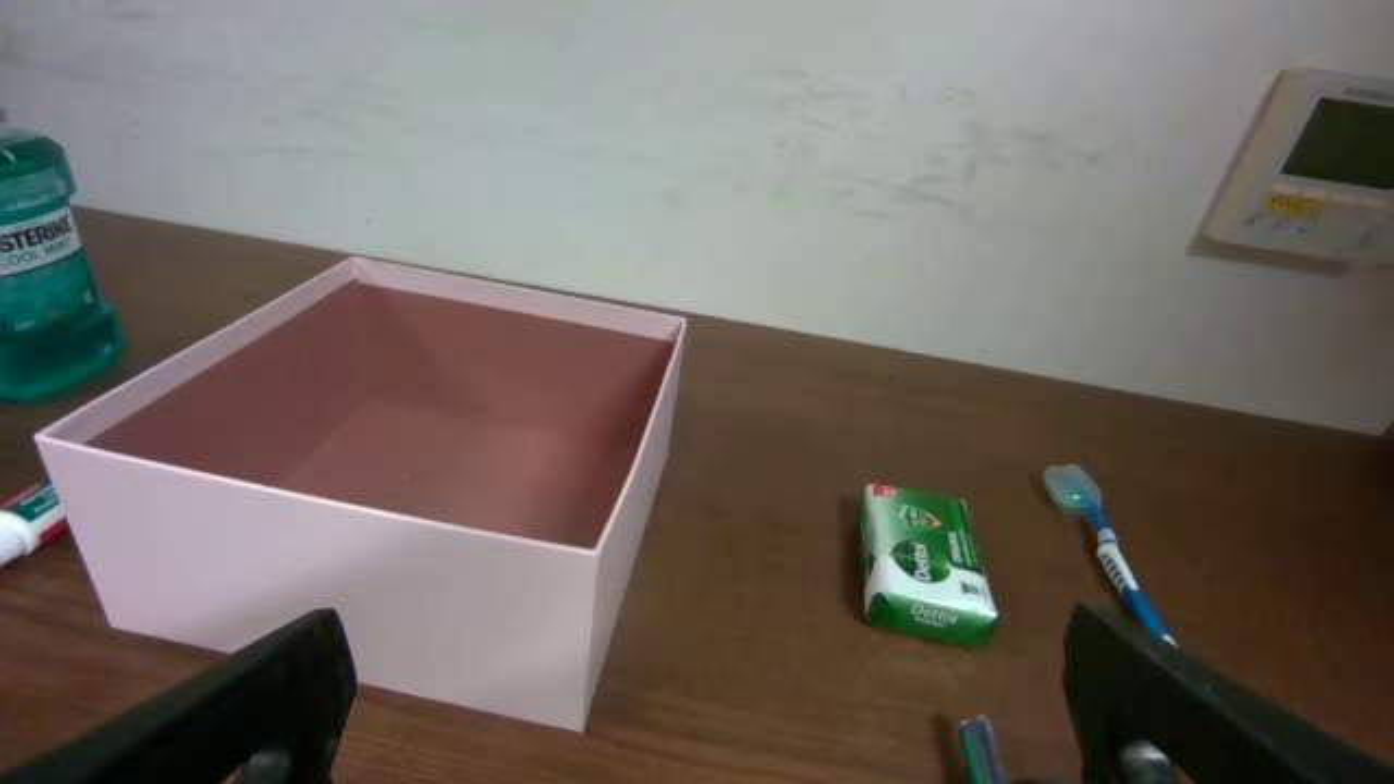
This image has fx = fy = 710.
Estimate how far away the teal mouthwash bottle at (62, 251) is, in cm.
40.1
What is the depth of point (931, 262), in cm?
58.7
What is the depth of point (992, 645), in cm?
33.3
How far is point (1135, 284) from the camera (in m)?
0.575
